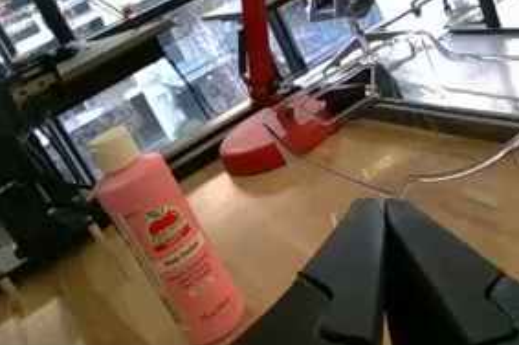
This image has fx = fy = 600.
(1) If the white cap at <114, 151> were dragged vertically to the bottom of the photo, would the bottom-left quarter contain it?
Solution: Yes
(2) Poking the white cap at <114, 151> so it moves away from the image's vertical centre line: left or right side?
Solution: Right
